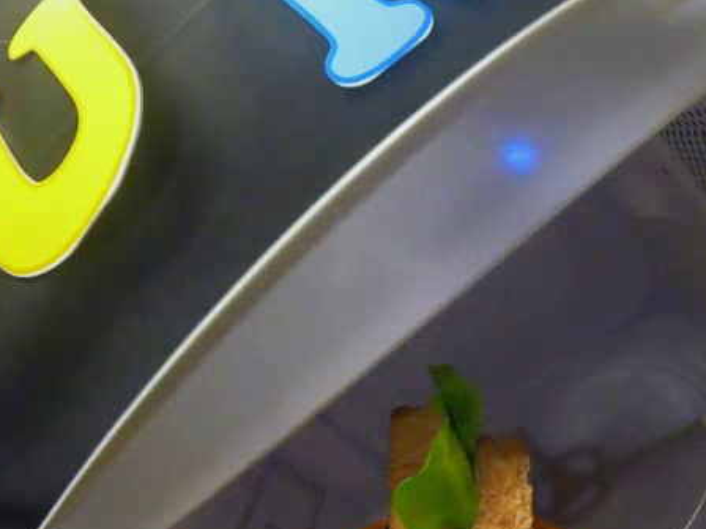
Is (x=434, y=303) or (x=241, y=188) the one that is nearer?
(x=434, y=303)

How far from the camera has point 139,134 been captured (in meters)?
0.437

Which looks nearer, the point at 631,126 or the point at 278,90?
the point at 631,126

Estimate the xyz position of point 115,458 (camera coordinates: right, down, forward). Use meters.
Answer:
(-0.061, 0.052, 0.108)

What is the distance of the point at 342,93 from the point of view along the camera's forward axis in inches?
16.11

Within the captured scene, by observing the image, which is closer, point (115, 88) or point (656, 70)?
point (656, 70)

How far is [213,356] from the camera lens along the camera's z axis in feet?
0.318

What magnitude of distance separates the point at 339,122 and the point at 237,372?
352 millimetres

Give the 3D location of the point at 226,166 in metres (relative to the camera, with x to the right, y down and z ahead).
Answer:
(-0.113, -0.098, 0.429)

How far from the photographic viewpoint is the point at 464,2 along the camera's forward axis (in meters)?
0.385

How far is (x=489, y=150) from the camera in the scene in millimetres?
81

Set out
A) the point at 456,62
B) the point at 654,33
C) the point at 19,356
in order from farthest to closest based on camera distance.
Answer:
the point at 19,356, the point at 456,62, the point at 654,33

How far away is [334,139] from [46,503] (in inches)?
25.40

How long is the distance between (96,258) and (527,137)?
0.470 meters

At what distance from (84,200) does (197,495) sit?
0.429m

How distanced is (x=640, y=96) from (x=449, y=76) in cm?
35.2

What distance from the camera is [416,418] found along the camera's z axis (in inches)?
4.93

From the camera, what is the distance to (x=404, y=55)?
0.398m

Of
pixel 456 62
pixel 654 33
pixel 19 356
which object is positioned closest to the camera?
pixel 654 33

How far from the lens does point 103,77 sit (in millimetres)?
434

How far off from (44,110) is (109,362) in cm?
31.1

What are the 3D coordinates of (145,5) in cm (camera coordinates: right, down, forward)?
(-22.6, -30.3, 42.9)

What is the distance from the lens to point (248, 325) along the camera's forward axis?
3.72 inches
